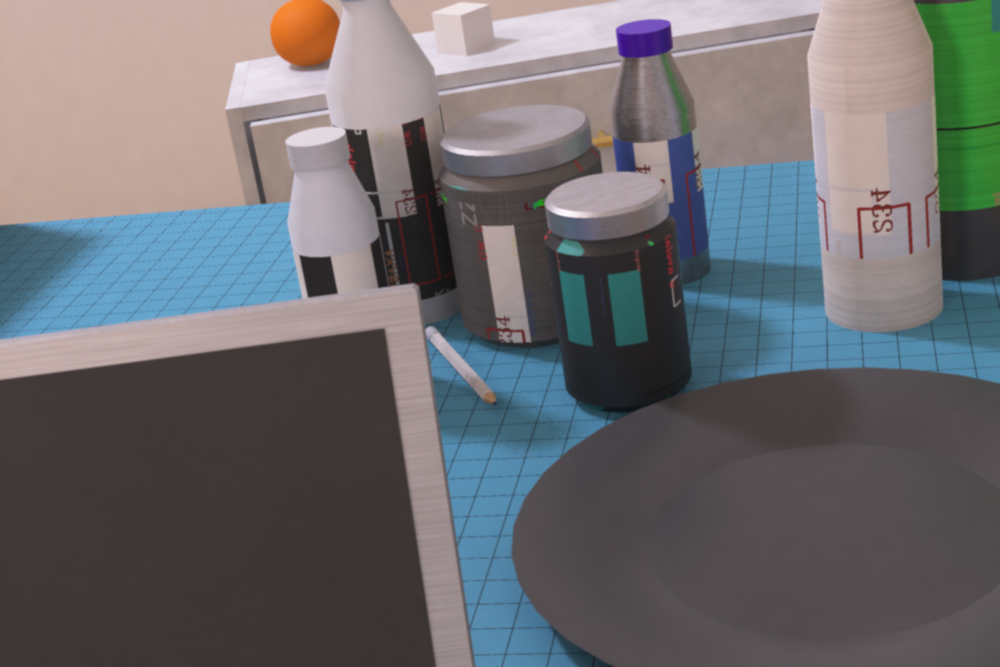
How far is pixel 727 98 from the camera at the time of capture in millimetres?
1718

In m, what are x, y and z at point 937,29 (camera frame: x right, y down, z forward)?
(0.219, -0.152, 0.840)

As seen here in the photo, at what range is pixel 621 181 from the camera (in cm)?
79.8

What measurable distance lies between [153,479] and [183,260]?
2.300 ft

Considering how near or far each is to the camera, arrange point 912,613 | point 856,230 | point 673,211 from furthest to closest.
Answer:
point 673,211, point 856,230, point 912,613

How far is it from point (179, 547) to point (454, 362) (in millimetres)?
465

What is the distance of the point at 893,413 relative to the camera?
0.747 m

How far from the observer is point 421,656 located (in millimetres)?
418

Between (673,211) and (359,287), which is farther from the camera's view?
(673,211)

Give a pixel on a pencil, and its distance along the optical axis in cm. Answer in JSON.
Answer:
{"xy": [461, 365], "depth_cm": 86.8}

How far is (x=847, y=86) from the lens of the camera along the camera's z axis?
80.1 cm

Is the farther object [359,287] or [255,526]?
[359,287]

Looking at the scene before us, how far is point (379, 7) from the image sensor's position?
2.918ft

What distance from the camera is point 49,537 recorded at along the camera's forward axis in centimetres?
41.7

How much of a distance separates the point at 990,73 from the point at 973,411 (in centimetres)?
20.3

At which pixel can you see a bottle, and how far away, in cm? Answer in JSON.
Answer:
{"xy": [661, 133], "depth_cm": 90.5}

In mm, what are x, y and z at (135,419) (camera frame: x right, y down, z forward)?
(-89, 21, 411)

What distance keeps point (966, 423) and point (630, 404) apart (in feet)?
0.515

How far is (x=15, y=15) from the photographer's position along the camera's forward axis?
12.230ft
